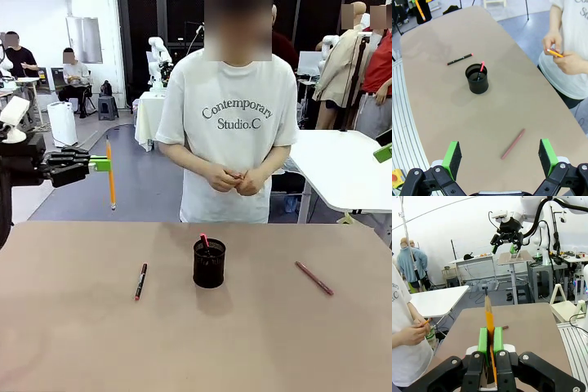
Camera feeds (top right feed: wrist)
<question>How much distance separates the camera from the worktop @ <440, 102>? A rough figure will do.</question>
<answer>Estimated at 60 centimetres.</answer>
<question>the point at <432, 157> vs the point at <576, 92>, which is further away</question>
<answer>The point at <576, 92> is further.</answer>
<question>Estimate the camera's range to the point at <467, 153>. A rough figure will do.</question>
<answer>The camera is 51 centimetres from the point at <467, 153>.</answer>
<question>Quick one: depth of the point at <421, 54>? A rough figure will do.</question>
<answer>Depth: 73 centimetres.</answer>
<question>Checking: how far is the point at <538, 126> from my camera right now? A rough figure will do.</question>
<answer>It's about 54 centimetres away.</answer>
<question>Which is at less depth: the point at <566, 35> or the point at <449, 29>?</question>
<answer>The point at <566, 35> is nearer.</answer>
